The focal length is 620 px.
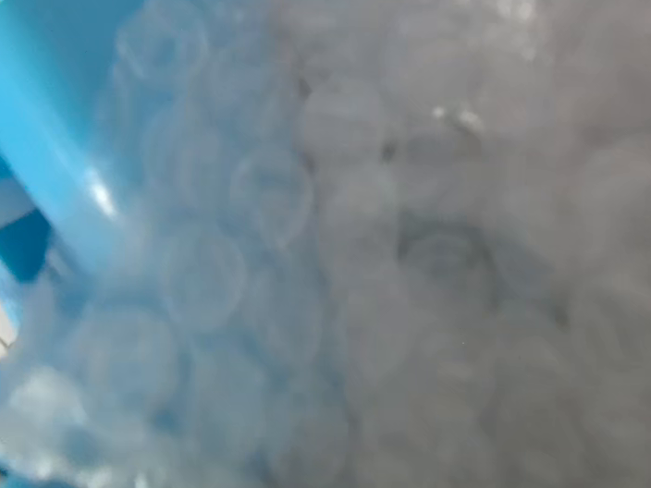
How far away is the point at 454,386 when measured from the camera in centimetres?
7.9

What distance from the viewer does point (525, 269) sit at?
6.9 cm

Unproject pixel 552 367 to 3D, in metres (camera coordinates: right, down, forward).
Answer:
(0.023, 0.011, 0.072)

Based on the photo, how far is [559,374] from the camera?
0.234 feet

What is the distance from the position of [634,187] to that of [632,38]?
13 mm

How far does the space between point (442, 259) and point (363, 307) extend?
1.4cm

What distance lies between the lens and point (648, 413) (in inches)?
2.66

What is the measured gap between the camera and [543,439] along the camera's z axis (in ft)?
0.246

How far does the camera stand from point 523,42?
0.203ft

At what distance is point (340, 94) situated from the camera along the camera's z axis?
75 mm

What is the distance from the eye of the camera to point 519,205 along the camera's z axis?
6.8 cm

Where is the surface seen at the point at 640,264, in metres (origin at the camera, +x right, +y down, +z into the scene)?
(0.029, 0.001, 0.063)

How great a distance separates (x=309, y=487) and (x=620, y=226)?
0.051 metres

